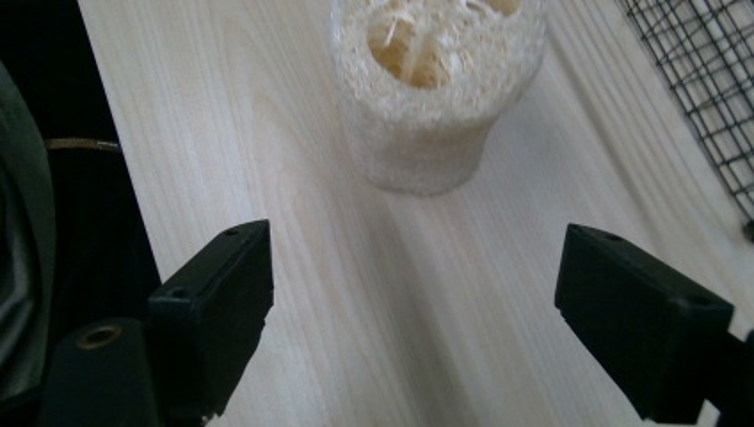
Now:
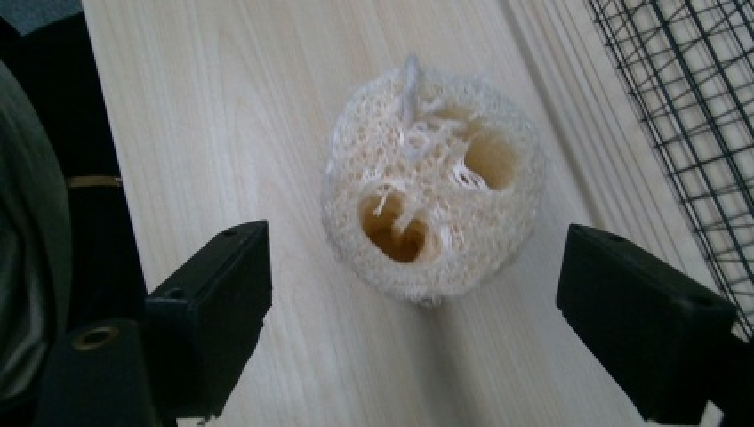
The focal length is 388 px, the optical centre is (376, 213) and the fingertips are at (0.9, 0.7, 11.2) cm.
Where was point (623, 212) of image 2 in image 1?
[617, 104]
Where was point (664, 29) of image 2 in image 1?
out of view
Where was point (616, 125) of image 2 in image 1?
[604, 24]
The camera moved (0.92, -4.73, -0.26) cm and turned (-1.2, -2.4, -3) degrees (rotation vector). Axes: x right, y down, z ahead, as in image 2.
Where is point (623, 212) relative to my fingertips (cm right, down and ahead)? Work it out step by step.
Same point in image 1: (617, 104)
Lens distortion: small
Corrected for the turn = (617, 104) rotated by (1.2, 2.4, 3) degrees = (648, 106)
Disparity in y = 106 − 212 = -106 px
Pixels from centre = 106 − 213 = -107 px
Depth = (focal length × move down − pixels from centre × move ahead) / disparity = (388 × (-4.73) − (-107) × (-0.26)) / (-106) = (-1835.24 − 27.82) / (-106) = -1863.06 / (-106) = 17.6 cm
Right of the camera = (x − centre x) × depth / focal length = (623 − 376) × 17.6 / 388 = 11.2 cm
Down from the camera = (y − centre y) × depth / focal length = (212 − 213) × 17.6 / 388 = 0.0 cm
From the fingertips = (right, down, depth) − fingertips = (11.2, 0.0, 17.6) − (0.9, 0.7, 11.2) = (10.3, -0.7, 6.4) cm
Would the fingertips close on that exact spot? no
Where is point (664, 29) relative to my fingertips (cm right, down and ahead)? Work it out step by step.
Same point in image 1: out of view, so can't triangulate
Depth ≈ 18.0 cm
Right of the camera ≈ 13.5 cm
Down from the camera ≈ -8.6 cm
From the fingertips = (right, down, depth) − fingertips = (13.5, -8.6, 18.0) − (0.9, 0.7, 11.2) = (12.6, -9.3, 6.8) cm
Would the fingertips close on that exact spot? no
